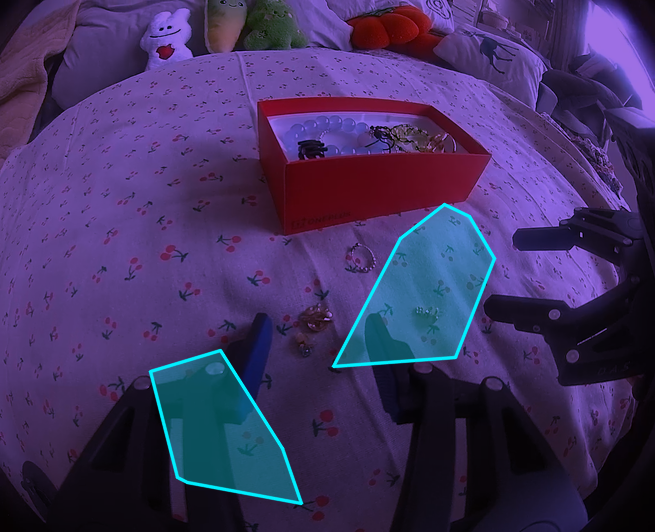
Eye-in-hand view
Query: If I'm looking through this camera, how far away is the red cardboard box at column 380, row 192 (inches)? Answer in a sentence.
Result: Looking through the camera, the red cardboard box at column 380, row 192 is about 6.2 in away.
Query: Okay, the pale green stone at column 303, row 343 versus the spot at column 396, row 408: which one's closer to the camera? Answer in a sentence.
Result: Between the pale green stone at column 303, row 343 and the spot at column 396, row 408, the one closer to the camera is the spot at column 396, row 408.
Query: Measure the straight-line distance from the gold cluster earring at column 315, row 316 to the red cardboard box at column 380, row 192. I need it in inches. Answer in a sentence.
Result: As the crow flies, the gold cluster earring at column 315, row 316 to the red cardboard box at column 380, row 192 is 3.5 in.
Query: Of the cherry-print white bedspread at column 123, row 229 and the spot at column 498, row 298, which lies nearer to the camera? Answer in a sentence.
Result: Of the spot at column 498, row 298 and the cherry-print white bedspread at column 123, row 229, the one nearer the lens is the spot at column 498, row 298.
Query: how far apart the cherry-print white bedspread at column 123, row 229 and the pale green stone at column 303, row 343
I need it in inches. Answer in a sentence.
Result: A straight line from the cherry-print white bedspread at column 123, row 229 to the pale green stone at column 303, row 343 would be 5.8 in long.
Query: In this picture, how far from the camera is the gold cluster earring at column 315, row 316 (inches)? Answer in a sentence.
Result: Measured from the camera, the gold cluster earring at column 315, row 316 is 5.0 in away.
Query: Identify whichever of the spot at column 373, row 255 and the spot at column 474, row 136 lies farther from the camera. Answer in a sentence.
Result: Of the spot at column 373, row 255 and the spot at column 474, row 136, the one farther from the camera is the spot at column 474, row 136.
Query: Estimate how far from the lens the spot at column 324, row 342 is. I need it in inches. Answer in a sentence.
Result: From the viewpoint of this photo, the spot at column 324, row 342 is 4.7 in away.
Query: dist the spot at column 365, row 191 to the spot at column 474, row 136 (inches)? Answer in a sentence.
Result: The estimated distance from the spot at column 474, row 136 to the spot at column 365, row 191 is 11.8 in.
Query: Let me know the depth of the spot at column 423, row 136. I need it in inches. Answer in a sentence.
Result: The spot at column 423, row 136 is at a depth of 7.6 in.
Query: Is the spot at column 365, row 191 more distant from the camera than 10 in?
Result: no
